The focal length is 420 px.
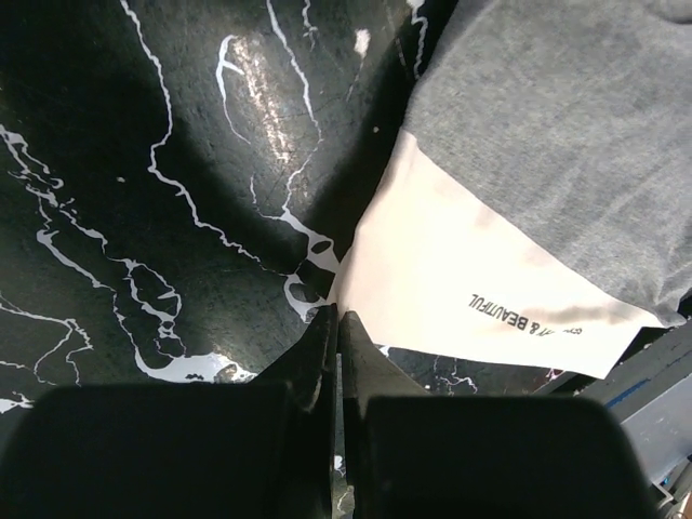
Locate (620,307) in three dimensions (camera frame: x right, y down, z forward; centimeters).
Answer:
(17.1, 2.8, 26.2)

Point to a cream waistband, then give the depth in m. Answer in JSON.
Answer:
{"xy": [454, 270], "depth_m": 0.182}

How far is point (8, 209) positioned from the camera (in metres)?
0.102

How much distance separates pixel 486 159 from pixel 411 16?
0.059 m

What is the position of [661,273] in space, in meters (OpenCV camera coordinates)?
(0.196, 0.006, 0.261)

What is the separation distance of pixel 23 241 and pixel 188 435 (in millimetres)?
105

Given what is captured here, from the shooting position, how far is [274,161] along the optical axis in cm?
12.5

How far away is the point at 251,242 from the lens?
136 mm

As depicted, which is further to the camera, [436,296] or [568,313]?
[568,313]

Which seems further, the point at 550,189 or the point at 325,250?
the point at 550,189

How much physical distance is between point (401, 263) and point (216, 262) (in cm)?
7.0

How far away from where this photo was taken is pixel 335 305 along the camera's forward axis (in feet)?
0.476

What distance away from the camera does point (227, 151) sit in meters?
0.118

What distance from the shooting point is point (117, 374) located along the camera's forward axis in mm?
139

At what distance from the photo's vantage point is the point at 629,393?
38.1 cm

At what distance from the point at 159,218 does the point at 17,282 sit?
40 millimetres

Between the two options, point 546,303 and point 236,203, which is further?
point 546,303

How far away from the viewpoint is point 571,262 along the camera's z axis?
0.708 ft
